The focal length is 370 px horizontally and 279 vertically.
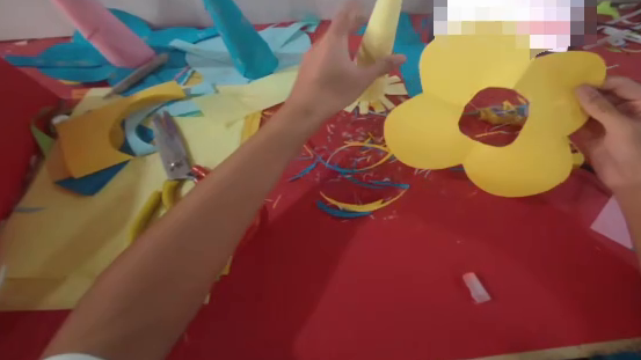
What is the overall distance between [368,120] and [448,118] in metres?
0.14

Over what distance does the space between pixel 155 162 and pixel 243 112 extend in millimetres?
122

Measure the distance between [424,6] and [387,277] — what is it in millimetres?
478

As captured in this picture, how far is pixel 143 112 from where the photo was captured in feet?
1.55

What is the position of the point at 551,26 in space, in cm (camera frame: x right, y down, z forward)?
(31.6, -27.5, 43.0)

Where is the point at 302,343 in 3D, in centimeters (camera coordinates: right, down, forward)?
(-1.2, 17.7, 34.8)

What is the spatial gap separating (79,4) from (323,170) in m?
0.35

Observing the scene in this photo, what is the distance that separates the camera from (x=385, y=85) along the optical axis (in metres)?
0.45

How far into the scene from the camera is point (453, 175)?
38.7cm

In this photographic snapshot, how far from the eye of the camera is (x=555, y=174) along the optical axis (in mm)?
297

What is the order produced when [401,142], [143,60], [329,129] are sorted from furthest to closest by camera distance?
[143,60], [329,129], [401,142]

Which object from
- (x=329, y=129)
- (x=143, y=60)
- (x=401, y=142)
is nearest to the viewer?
(x=401, y=142)

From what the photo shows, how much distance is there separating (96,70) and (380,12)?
1.395ft

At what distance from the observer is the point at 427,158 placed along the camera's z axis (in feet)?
1.12

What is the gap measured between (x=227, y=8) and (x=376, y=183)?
0.30 metres

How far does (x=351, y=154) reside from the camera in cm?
41.7

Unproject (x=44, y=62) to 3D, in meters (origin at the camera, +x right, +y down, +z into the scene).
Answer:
(-0.368, -0.212, 0.520)

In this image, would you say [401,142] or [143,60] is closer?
[401,142]

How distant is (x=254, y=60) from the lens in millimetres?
464

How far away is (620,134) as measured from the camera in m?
0.27

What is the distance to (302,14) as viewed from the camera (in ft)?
1.67
